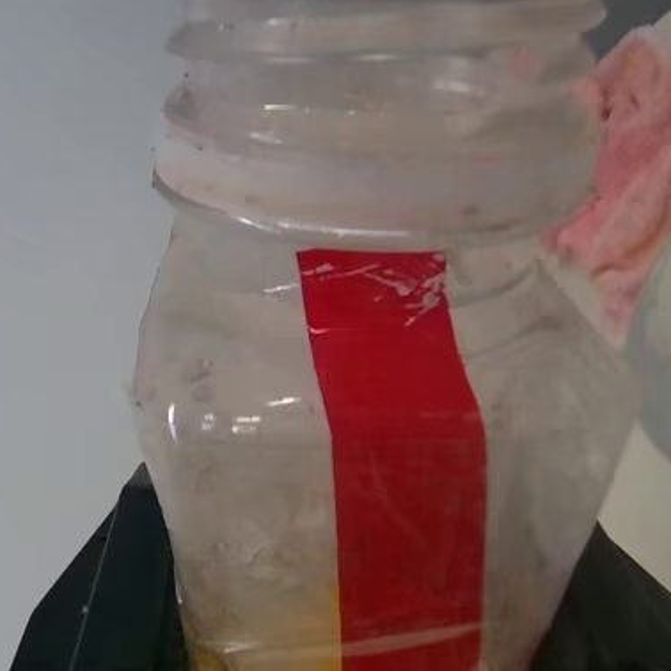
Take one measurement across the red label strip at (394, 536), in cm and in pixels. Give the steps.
Actual size ≈ 1.2 cm
Opposite edges: (337, 541), (483, 530)
Apparent size = √((483 − 337)² + (541 − 530)²) = 146 px
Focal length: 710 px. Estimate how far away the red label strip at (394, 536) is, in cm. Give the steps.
Distance = focal length × actual size ÷ apparent size = 710 × 1.2 ÷ 146 = 5.8 cm
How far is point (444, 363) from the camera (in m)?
0.059
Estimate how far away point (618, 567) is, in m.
0.066
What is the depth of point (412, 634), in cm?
6.2
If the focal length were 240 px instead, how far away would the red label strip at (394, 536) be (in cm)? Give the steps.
Distance = focal length × actual size ÷ apparent size = 240 × 1.2 ÷ 146 = 2.0 cm
